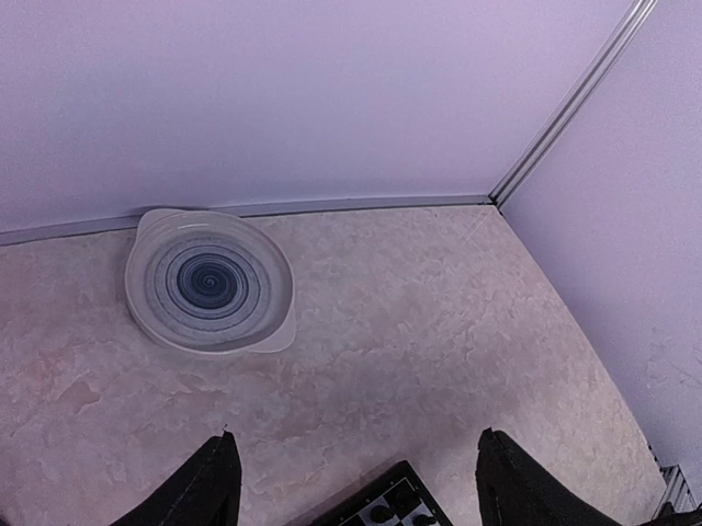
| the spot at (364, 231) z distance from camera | 57 centimeters |
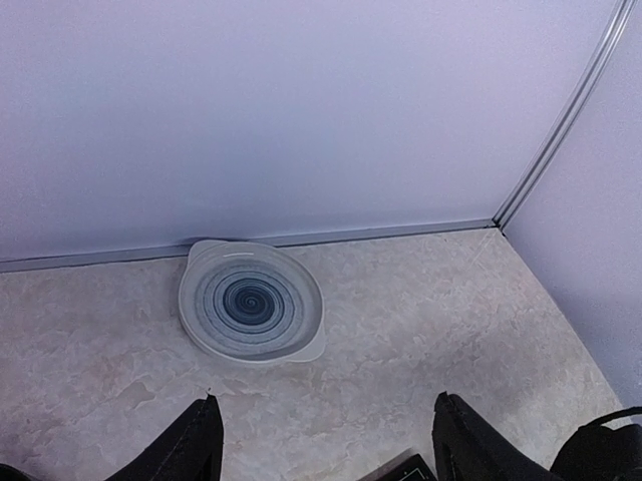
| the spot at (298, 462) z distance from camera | 32 centimeters |
